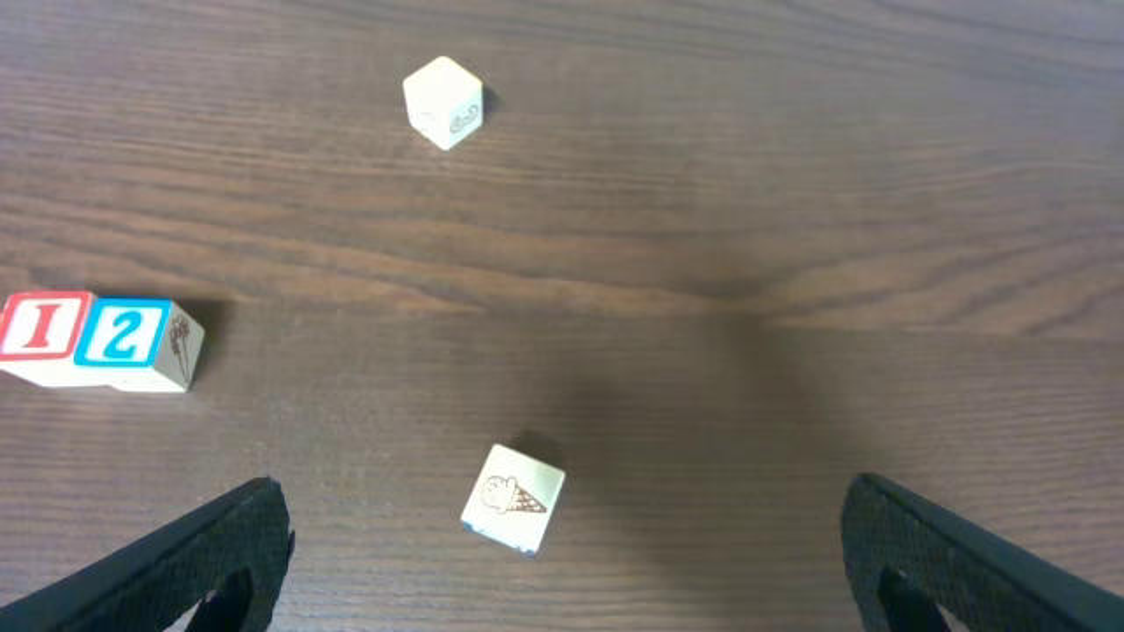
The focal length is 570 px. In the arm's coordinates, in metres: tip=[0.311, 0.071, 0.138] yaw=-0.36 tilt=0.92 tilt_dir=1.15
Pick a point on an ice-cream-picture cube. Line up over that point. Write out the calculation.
Ice-cream-picture cube: at (511, 501)
Spot straight below the gripper: (527, 576)
Offset right in the picture ≈ -0.008 m
Offset up in the picture ≈ 0.024 m
Picture right, in the arm's axes = (cos(yaw), sin(yaw)) = (cos(-0.36), sin(-0.36)) = (0.936, -0.352)
Picture up, in the arm's axes = (-sin(yaw), cos(yaw)) = (0.352, 0.936)
Move = offset right × picture right + offset up × picture up = -0.008 × (0.936, -0.352) + 0.024 × (0.352, 0.936) = (0.001, 0.025) m
Goal = tip + move = (0.311, 0.071) + (0.001, 0.025) = (0.312, 0.096) m
Distance to move = √(0.001² + 0.025²) = 0.025 m
Already lined up (within 0.02 m)? 0.025 ≥ 0.02, so no
